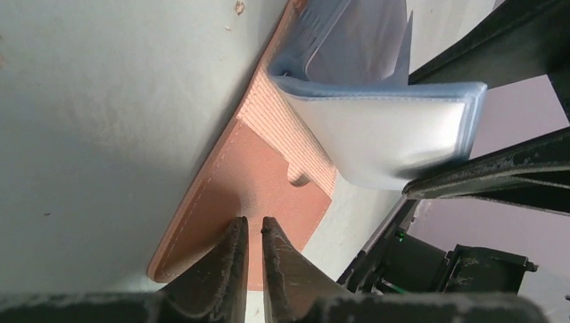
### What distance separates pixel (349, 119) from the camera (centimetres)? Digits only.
13.8

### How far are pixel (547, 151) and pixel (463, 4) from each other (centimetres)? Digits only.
27.6

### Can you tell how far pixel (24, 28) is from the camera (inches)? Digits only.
2.6

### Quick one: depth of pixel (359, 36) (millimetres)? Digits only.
146

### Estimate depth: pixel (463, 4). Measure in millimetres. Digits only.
363

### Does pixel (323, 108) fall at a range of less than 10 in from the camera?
Yes

